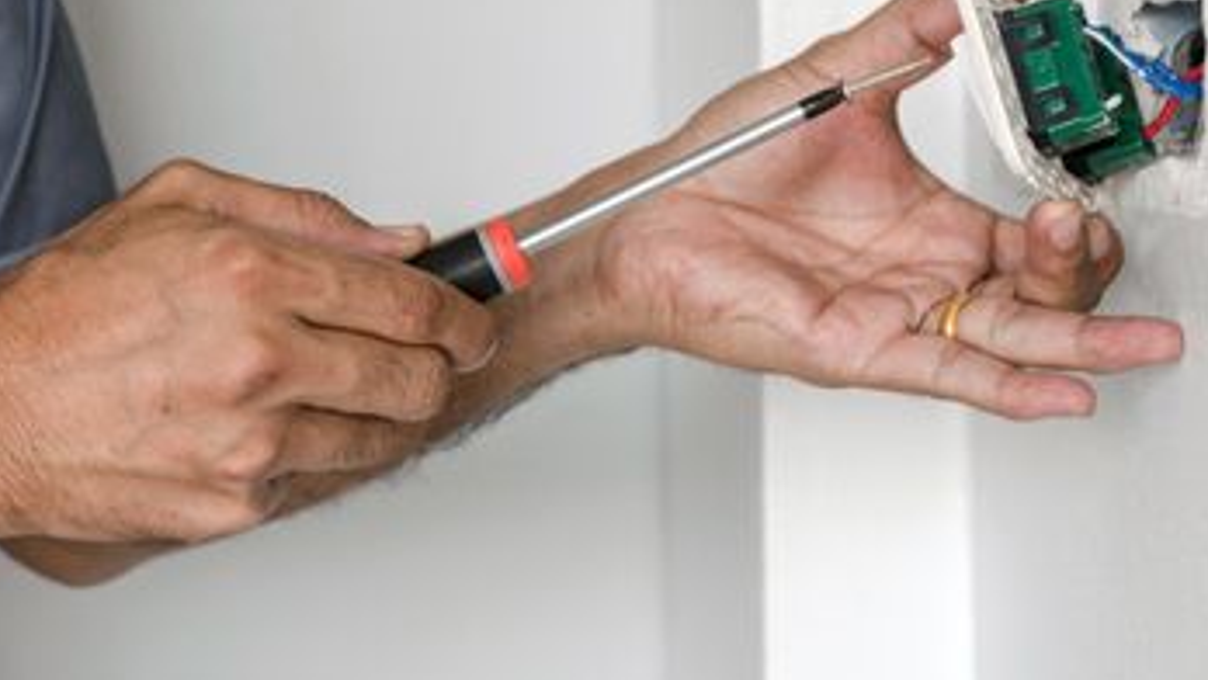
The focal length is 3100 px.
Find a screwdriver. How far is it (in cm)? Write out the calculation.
Position in the image: (515, 251)
Opposite edges: (432, 272), (932, 57)
Apparent size = sqrt((932 - 432)^2 + (272 - 57)^2) = 544 px
Physical size ≈ 13.7 cm
Distance from the camera = focal length * physical size / apparent size = 3100 * 13.7 / 544 = 78.1 cm
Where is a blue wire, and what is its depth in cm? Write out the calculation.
Position in the image: (1147, 67)
Opposite edges: (1088, 29), (1199, 98)
Apparent size = sqrt((1199 - 1088)^2 + (98 - 29)^2) = 131 px
Physical size ≈ 3.2 cm
Distance from the camera = focal length * physical size / apparent size = 3100 * 3.2 / 131 = 75.7 cm
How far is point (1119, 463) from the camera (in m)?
0.807
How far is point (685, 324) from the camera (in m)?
0.880
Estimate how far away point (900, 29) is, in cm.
82.3
